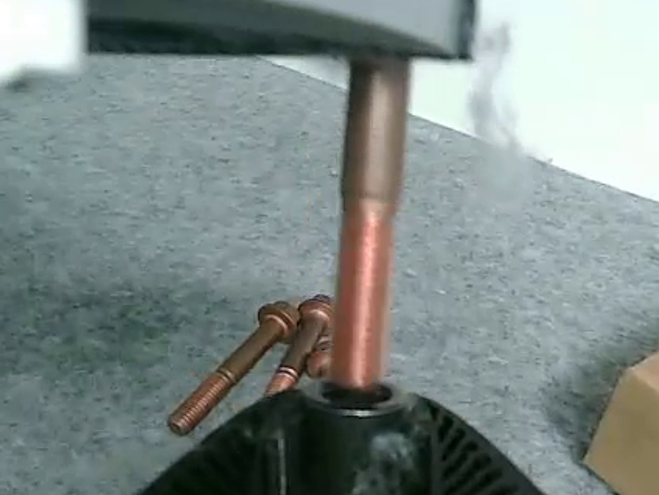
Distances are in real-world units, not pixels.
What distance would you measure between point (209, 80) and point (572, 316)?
0.353 m

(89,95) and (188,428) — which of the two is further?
(89,95)

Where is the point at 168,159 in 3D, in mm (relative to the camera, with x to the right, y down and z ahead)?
(-100, -55, 452)

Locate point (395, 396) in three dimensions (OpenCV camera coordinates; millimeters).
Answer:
(10, 24, 110)

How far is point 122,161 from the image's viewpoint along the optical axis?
1.462ft

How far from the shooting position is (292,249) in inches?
14.82

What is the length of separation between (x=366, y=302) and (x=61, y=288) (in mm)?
259

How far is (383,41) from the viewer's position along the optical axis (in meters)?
0.087

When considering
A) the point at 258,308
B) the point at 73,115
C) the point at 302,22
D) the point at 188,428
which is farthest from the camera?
the point at 73,115

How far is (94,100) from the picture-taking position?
0.519m

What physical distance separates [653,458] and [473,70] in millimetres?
333

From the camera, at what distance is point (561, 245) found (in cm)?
39.8

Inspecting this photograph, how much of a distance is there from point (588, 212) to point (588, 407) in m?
0.176

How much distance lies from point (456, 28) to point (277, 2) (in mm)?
36

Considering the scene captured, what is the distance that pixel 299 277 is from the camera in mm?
355

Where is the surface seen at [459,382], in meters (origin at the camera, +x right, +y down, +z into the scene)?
(0.056, 0.058, 0.299)

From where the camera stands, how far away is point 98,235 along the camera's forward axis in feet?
1.227

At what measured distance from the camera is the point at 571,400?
0.293 meters

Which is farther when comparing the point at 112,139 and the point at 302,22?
the point at 112,139

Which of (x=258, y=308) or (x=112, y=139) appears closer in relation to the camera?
(x=258, y=308)

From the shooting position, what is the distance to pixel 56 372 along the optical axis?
28.9cm

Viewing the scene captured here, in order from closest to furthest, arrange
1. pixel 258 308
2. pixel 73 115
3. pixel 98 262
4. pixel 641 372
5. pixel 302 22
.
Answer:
1. pixel 302 22
2. pixel 641 372
3. pixel 258 308
4. pixel 98 262
5. pixel 73 115

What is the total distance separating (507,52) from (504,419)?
0.288 metres
